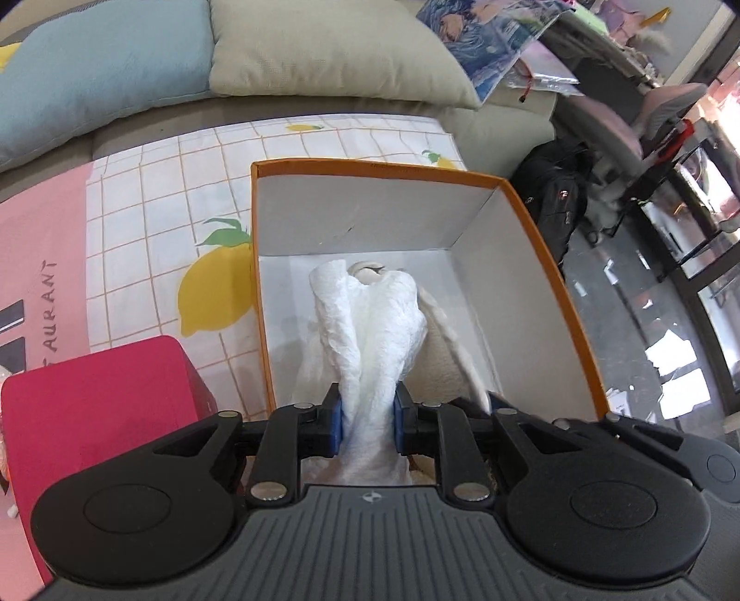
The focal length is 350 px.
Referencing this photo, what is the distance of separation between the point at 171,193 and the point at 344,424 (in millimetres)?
313

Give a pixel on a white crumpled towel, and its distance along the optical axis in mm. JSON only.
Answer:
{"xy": [370, 324], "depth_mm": 138}

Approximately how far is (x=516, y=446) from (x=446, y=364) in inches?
2.97

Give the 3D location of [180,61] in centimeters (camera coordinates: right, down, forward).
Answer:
(-24.6, -31.6, 30.6)

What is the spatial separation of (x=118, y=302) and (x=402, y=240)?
26.9cm

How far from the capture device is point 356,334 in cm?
13.7

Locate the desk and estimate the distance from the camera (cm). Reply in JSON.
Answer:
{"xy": [152, 194], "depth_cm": 29.1}

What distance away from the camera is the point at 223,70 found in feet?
1.065

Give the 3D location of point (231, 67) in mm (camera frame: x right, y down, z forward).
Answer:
(-174, -299, 325)

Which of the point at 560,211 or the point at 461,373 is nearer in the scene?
the point at 461,373

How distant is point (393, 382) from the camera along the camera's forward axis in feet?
0.411

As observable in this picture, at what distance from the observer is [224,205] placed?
31.2 cm

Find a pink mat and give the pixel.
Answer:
(40,258)

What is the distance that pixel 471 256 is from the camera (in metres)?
0.328

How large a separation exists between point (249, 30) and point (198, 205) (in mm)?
272

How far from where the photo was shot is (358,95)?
0.437 meters

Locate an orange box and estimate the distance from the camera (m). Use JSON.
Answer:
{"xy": [532, 308], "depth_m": 0.259}

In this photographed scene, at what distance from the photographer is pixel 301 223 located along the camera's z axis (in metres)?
0.264

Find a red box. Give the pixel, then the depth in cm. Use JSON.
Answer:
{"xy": [101, 406], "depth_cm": 11.1}

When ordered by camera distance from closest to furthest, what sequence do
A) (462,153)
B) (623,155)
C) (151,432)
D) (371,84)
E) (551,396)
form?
(151,432)
(551,396)
(371,84)
(462,153)
(623,155)

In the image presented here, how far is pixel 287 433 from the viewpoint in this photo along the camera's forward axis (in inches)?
3.22

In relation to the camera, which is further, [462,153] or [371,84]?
[462,153]
